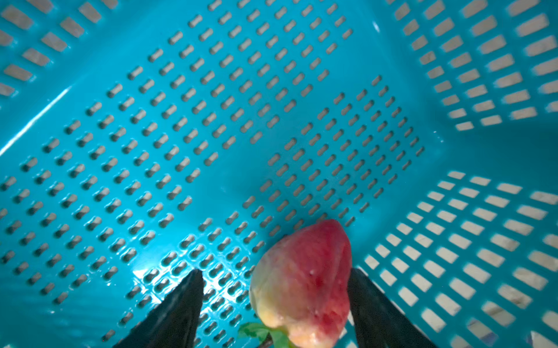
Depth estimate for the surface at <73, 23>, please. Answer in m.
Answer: 0.095
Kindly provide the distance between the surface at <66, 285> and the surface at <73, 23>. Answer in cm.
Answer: 13.8
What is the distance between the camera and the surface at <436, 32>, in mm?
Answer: 113
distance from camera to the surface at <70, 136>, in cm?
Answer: 11.3
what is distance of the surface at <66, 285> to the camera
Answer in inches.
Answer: 4.7
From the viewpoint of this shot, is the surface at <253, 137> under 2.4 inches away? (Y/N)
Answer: N.
